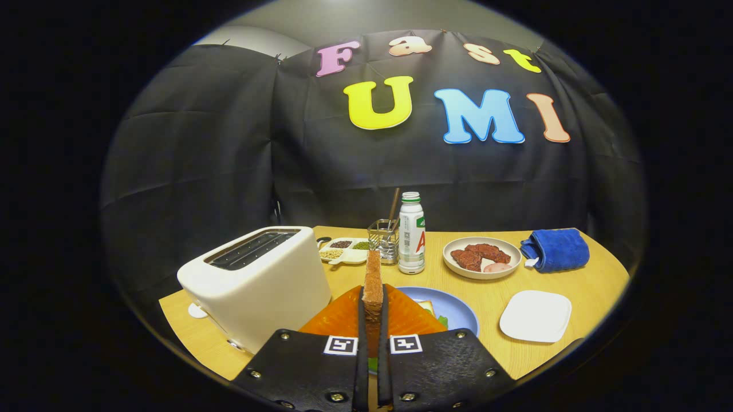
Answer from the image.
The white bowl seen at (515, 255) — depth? About 376 mm.
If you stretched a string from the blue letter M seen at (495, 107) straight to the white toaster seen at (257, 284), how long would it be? About 969 mm.
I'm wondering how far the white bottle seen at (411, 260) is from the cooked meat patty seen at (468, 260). About 150 mm.
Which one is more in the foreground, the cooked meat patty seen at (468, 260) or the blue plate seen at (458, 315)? The blue plate.
